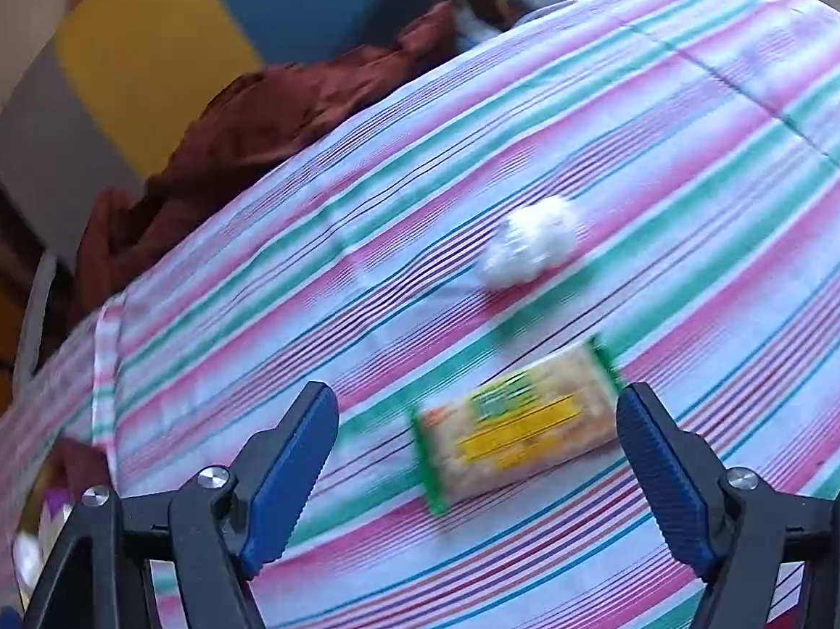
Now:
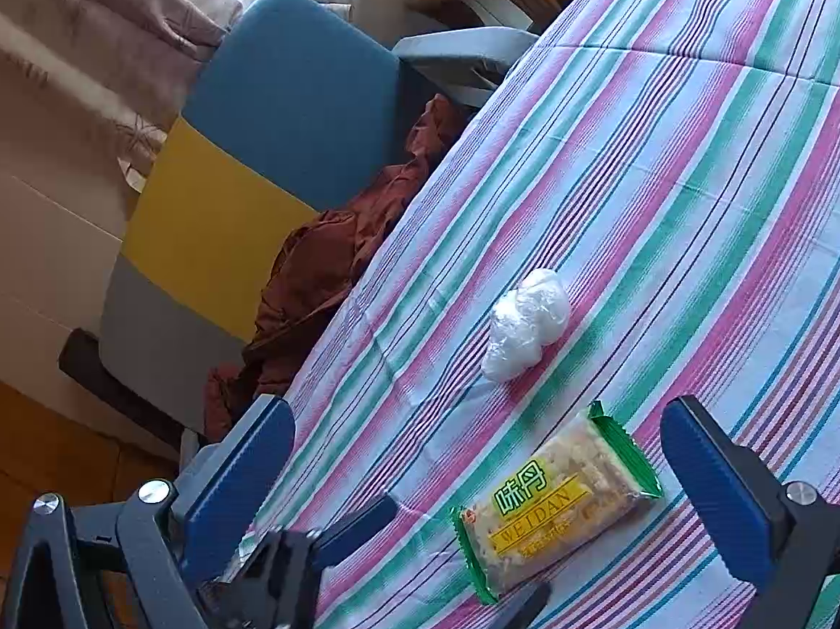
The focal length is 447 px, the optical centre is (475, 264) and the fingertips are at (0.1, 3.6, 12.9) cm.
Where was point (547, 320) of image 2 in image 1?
[560, 245]
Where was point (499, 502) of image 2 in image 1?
[477, 407]
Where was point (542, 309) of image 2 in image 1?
[560, 232]
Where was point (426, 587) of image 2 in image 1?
[344, 486]
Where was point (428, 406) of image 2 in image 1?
[382, 291]
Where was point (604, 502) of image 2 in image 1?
[591, 427]
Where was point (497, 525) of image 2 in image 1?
[469, 431]
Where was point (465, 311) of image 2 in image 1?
[448, 210]
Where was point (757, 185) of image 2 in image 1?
[763, 210]
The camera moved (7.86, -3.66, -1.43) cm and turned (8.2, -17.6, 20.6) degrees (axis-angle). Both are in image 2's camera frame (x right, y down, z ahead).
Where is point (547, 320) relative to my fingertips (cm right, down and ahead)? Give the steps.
Same point in image 1: (560, 245)
Lens distortion: small
With the camera's turn undone = (560, 245) rotated by (-8.2, 17.6, -20.6) degrees = (711, 251)
Disparity in x = 711 - 547 = 164 px
Pixels from centre = 711 - 475 = 236 px
Depth = (focal length * move right - pixels from centre * move ahead) / disparity = (447 * 7.86 - 236 * (-1.43)) / 164 = (3513.42 - (-337.48)) / 164 = 3850.9 / 164 = 23.5 cm
Right of the camera = (x - centre x) * depth / focal length = (547 - 475) * 23.5 / 447 = 3.8 cm
Down from the camera = (y - centre y) * depth / focal length = (320 - 264) * 23.5 / 447 = 2.9 cm
Offset = (right, down, depth) - fingertips = (3.8, 2.9, 23.5) - (0.1, 3.6, 12.9) = (3.7, -0.7, 10.6) cm
Would closing now pinch that exact spot? no
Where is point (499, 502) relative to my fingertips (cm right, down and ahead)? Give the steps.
Same point in image 1: (477, 407)
Lens distortion: noticeable, but triangulation still works here
With the camera's turn undone = (477, 407) rotated by (-8.2, 17.6, -20.6) degrees = (692, 456)
Disparity in x = 692 - 499 = 193 px
Pixels from centre = 692 - 475 = 217 px
Depth = (focal length * move right - pixels from centre * move ahead) / disparity = (447 * 7.86 - 217 * (-1.43)) / 193 = (3513.42 - (-310.31)) / 193 = 3823.73 / 193 = 19.8 cm
Right of the camera ~ 1.2 cm
Down from the camera ~ 11.7 cm
Offset = (right, down, depth) - fingertips = (1.2, 11.7, 19.8) - (0.1, 3.6, 12.9) = (1.1, 8.1, 6.9) cm
Would closing now pinch that exact spot? no
